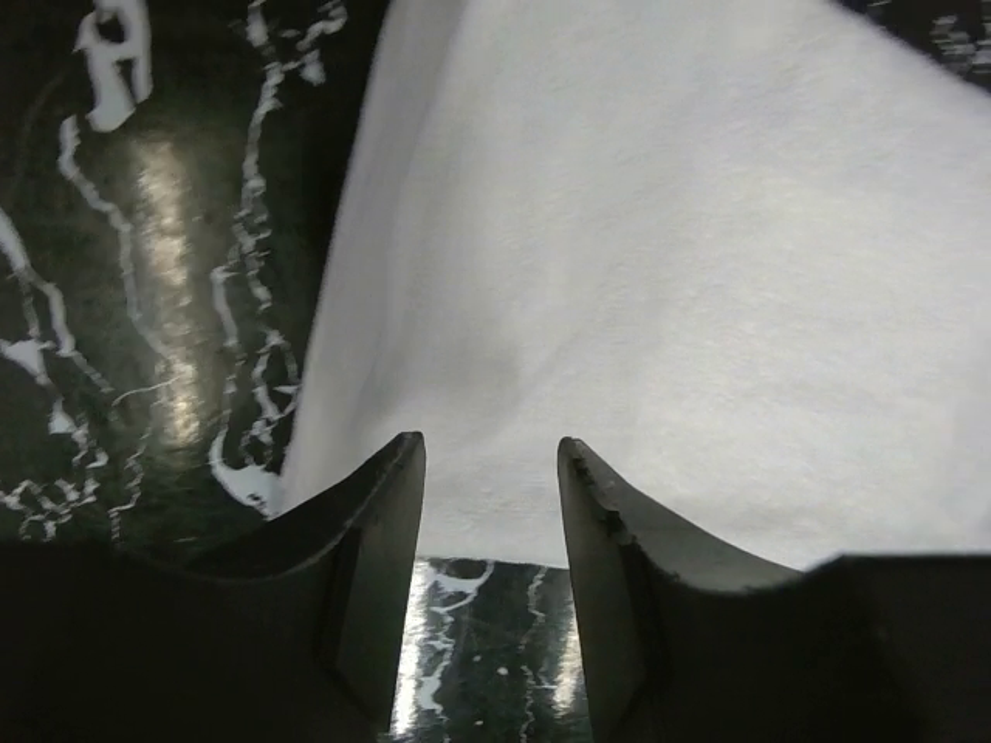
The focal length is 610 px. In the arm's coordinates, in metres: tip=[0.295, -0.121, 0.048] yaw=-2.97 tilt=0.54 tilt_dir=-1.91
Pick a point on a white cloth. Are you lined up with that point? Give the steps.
White cloth: at (678, 236)
Going straight down, the gripper lands at: (452, 387)
Offset right in the image ≈ 0.072 m
Offset up in the image ≈ 0.044 m
Image right, in the arm's axes = (cos(yaw), sin(yaw)) = (cos(-2.97), sin(-2.97)) = (-0.985, -0.171)
Image up, in the arm's axes = (-sin(yaw), cos(yaw)) = (0.171, -0.985)
Move = offset right × image right + offset up × image up = 0.072 × (-0.985, -0.171) + 0.044 × (0.171, -0.985) = (-0.063, -0.056) m
Goal = tip + move = (0.295, -0.121) + (-0.063, -0.056) = (0.232, -0.177) m
Length of the move = √((-0.063)² + (-0.056)²) = 0.084 m
Lined up (within 0.02 m)? 0.084 ≥ 0.02, so no
